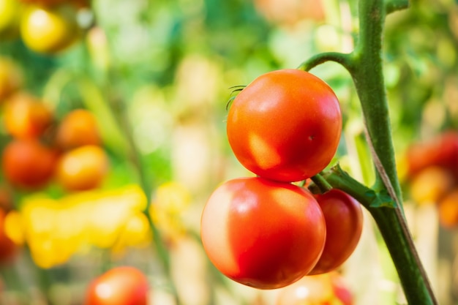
To fit around the tomato cluster at (x=271, y=201), the fingers should spread 7.7 cm.
Taking its longest dimension, the tomato cluster at (x=271, y=201) measures about 12.3 cm.
Seen from the camera, the orange blurred fruit at (x=83, y=168) lies at a depth of 94.7 cm.
Comparing the ripe red tomato at (x=262, y=231) with the yellow blurred fruit at (x=49, y=28), the nearer to the camera is the ripe red tomato.
From the image, the width of the yellow blurred fruit at (x=49, y=28) is estimated at 5.9 cm.
